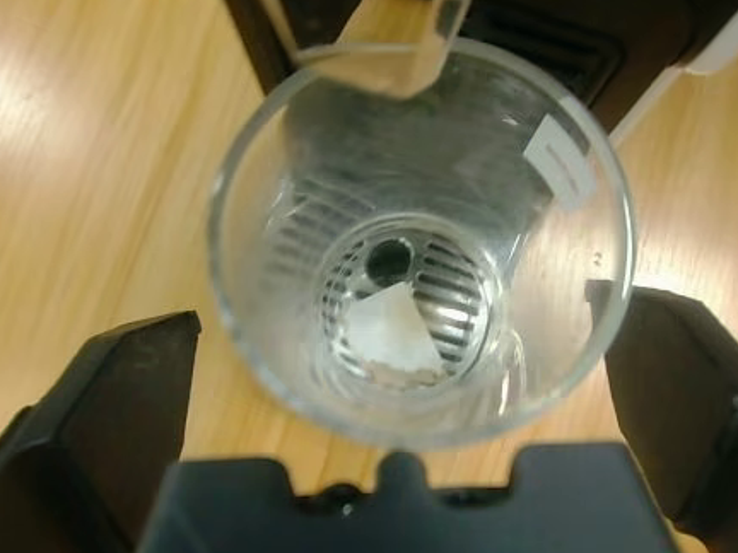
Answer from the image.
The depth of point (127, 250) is 8 in.
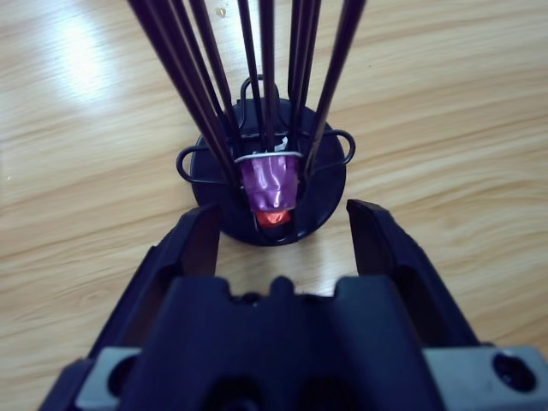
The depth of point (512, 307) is 7 in.
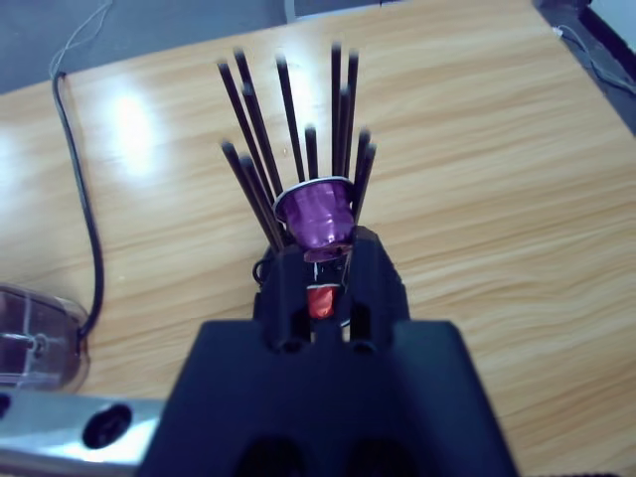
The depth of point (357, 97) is 14 in.
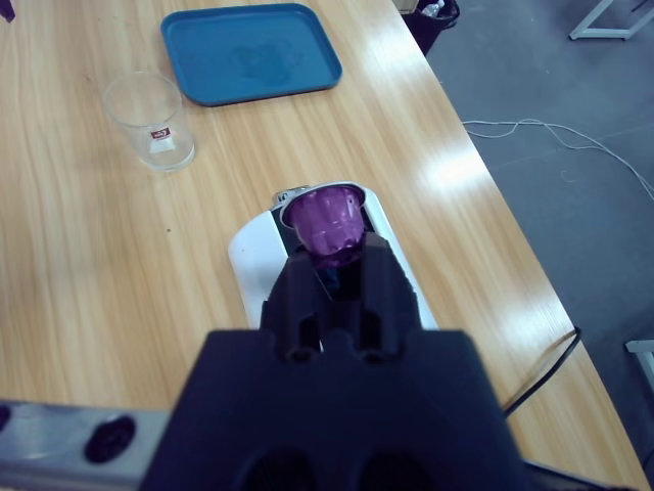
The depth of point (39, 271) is 12 in.
